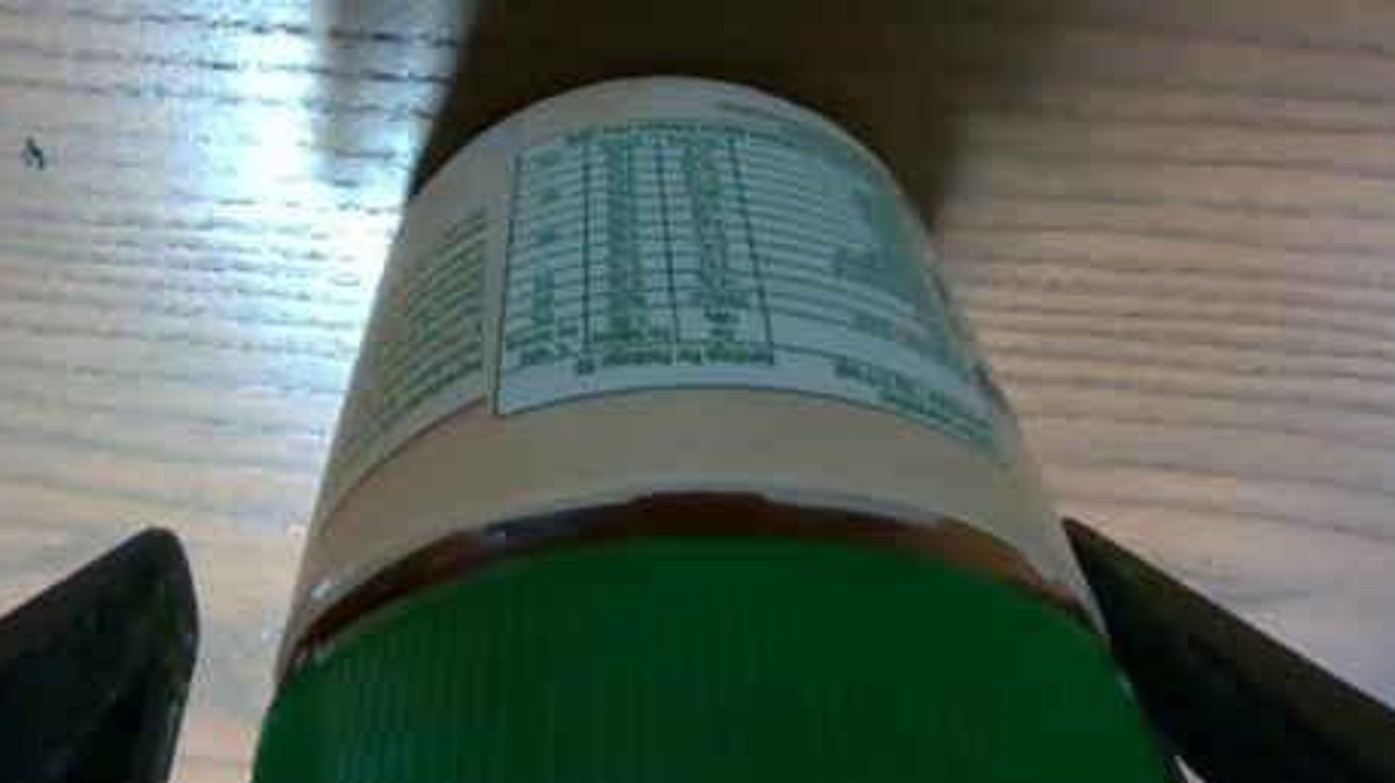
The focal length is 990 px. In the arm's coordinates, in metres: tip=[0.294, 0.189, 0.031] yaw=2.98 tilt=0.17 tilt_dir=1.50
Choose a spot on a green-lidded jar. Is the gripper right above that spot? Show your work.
Green-lidded jar: pixel (680, 321)
Going straight down, the gripper lands at: (589, 324)
Gap right in the picture ≈ 0.006 m
Gap up in the picture ≈ 0.037 m
Picture right, in the arm's axes = (cos(yaw), sin(yaw)) = (cos(2.98), sin(2.98)) = (-0.987, 0.161)
Picture up, in the arm's axes = (-sin(yaw), cos(yaw)) = (-0.161, -0.987)
Move = gap right × picture right + gap up × picture up = 0.006 × (-0.987, 0.161) + 0.037 × (-0.161, -0.987) = (-0.012, -0.036) m
New position = tip + move = (0.294, 0.189) + (-0.012, -0.036) = (0.282, 0.153) m
Length of the move = √((-0.012)² + (-0.036)²) = 0.038 m
Lined up (within 0.02 m)? 0.038 ≥ 0.02, so no
